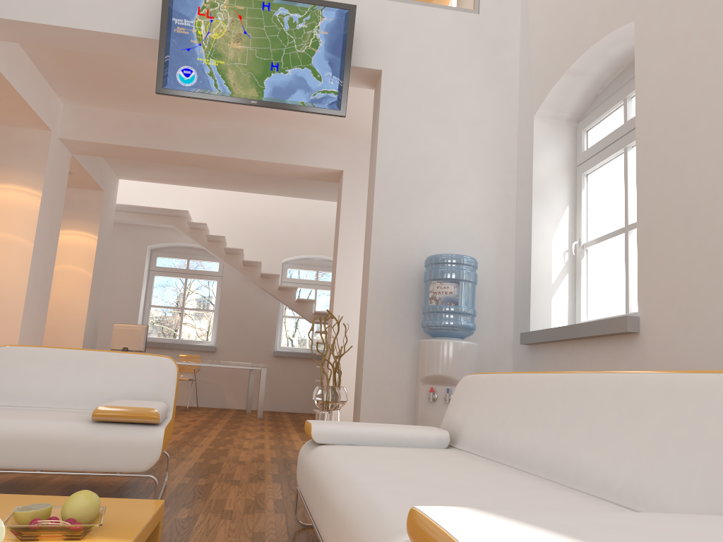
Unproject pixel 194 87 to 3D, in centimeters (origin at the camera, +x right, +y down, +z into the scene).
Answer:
(-121, -133, 455)

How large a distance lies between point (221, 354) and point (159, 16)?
6.80 meters

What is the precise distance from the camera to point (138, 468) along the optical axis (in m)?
2.53

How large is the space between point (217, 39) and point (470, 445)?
355 centimetres

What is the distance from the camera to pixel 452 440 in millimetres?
2436

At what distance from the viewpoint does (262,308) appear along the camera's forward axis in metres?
10.8

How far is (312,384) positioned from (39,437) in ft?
27.4

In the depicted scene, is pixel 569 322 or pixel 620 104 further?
pixel 569 322

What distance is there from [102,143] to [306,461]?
5775 millimetres

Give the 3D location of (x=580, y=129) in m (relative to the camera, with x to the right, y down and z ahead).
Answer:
(1.62, -1.04, 4.62)

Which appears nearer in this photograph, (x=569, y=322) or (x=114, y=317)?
(x=569, y=322)

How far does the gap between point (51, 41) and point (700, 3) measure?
4404mm

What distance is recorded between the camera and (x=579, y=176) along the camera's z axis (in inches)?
180

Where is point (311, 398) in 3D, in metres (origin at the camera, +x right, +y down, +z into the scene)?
(-0.85, 2.17, 10.67)

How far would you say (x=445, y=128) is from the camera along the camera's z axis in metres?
4.89

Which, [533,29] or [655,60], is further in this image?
[533,29]

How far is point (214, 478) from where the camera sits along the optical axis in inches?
139

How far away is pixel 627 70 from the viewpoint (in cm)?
408

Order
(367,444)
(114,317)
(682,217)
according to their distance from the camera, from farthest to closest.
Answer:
(114,317) > (682,217) > (367,444)

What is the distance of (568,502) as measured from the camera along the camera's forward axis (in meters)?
1.33

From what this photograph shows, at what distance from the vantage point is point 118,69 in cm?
603

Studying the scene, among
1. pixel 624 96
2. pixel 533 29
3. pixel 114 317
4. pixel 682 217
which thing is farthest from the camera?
pixel 114 317

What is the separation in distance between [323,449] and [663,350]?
5.65ft
